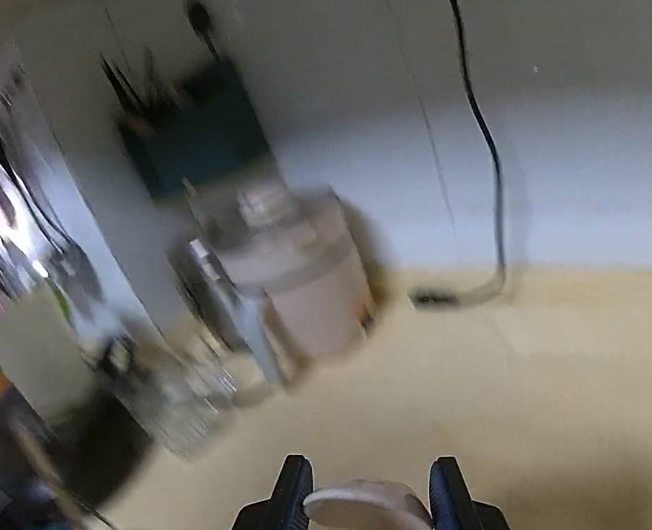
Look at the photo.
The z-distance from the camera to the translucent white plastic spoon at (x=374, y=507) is 10.7 cm.
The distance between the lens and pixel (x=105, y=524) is 41.4 cm.
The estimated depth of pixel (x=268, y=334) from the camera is 50.8 cm.
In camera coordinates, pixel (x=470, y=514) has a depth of 7.9 cm.
